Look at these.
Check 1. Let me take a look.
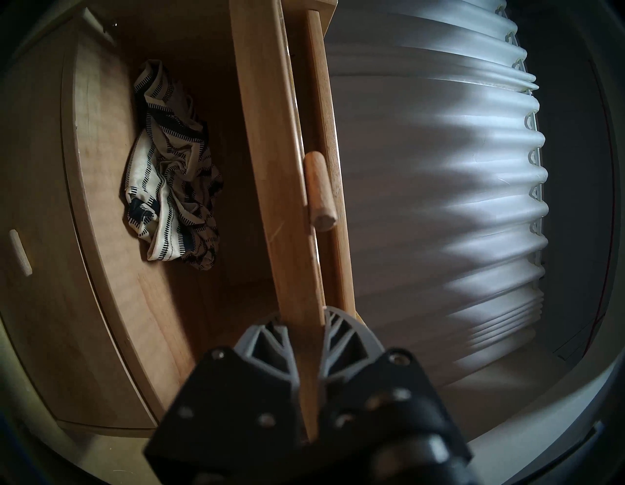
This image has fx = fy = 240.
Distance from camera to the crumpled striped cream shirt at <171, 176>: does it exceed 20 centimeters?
yes
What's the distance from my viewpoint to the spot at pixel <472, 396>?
Around 142.2 centimeters.
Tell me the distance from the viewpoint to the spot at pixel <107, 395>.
Estimated at 16.9 centimeters.
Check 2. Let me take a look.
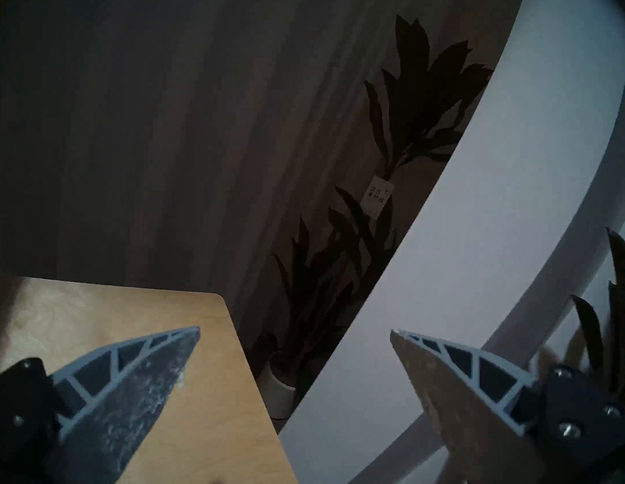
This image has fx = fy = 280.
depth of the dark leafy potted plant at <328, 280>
The depth is 109.8 centimeters.
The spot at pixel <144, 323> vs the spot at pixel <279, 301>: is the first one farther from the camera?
no
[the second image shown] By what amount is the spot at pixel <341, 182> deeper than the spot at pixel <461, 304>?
The spot at pixel <341, 182> is farther by 79.3 centimeters.
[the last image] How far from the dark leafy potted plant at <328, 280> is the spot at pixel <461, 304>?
~70.9 centimeters
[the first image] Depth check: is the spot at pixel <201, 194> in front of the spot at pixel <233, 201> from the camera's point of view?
yes
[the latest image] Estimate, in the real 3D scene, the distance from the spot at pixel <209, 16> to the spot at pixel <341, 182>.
About 75.6 centimeters apart.
